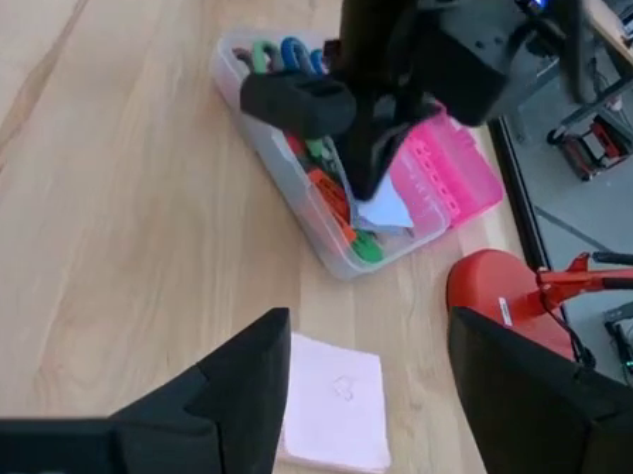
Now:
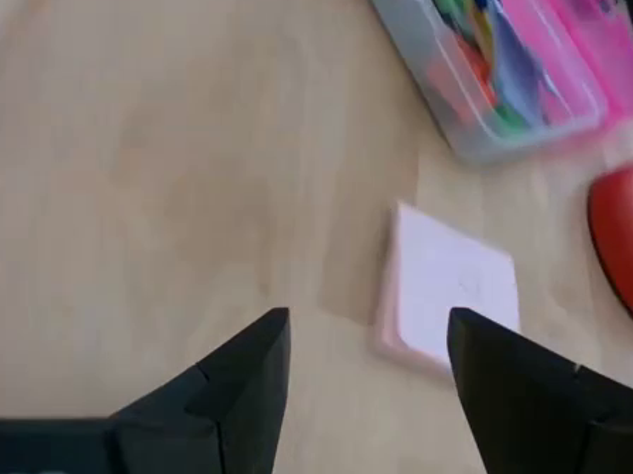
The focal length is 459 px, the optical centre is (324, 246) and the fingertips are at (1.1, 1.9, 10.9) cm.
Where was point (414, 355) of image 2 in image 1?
[299, 460]
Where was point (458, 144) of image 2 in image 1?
[330, 265]
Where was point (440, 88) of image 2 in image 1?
[311, 223]
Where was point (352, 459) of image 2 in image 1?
out of view
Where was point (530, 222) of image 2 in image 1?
[397, 317]
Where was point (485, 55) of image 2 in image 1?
[346, 198]
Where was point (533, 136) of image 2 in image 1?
[388, 259]
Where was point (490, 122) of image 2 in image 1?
[353, 253]
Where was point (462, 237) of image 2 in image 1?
[337, 349]
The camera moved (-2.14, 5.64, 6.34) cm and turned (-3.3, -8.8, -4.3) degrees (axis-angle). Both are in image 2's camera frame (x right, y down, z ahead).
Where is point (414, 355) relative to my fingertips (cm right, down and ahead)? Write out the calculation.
Same point in image 1: (299, 460)
Lens distortion: small
Without the rotation = (299, 460) rotated by (3.3, 8.8, 4.3) degrees = (355, 429)
Shift in y = 429 − 355 = 74 px
Pixels from centre = 429 − 246 = 183 px
Depth = (focal length × move down − pixels from centre × move ahead) / shift = (459 × 5.64 − 183 × 6.34) / 74 = (2588.76 − 1160.22) / 74 = 1428.54 / 74 = 19.3 cm
Right of the camera = (x − centre x) × depth / focal length = (414 − 324) × 19.3 / 459 = 3.8 cm
Down from the camera = (y − centre y) × depth / focal length = (355 − 246) × 19.3 / 459 = 4.6 cm
Offset = (right, down, depth) − fingertips = (3.8, 4.6, 19.3) − (1.1, 1.9, 10.9) = (2.7, 2.7, 8.4) cm
Between the fingers? no
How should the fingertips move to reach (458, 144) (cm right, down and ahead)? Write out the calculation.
Same point in image 1: (330, 265)
Lens distortion: small
Without the rotation = (330, 265) rotated by (3.3, 8.8, 4.3) degrees = (401, 242)
Shift in y = 242 − 144 = 98 px
Pixels from centre = 242 − 246 = -4 px
Depth = (focal length × move down − pixels from centre × move ahead) / shift = (459 × 5.64 − (-4) × 6.34) / 98 = (2588.76 − (-25.36)) / 98 = 2614.12 / 98 = 26.7 cm
Right of the camera = (x − centre x) × depth / focal length = (458 − 324) × 26.7 / 459 = 7.8 cm
Down from the camera = (y − centre y) × depth / focal length = (144 − 246) × 26.7 / 459 = -5.9 cm
Offset = (right, down, depth) − fingertips = (7.8, -5.9, 26.7) − (1.1, 1.9, 10.9) = (6.7, -7.8, 15.8) cm
Between the fingers? no
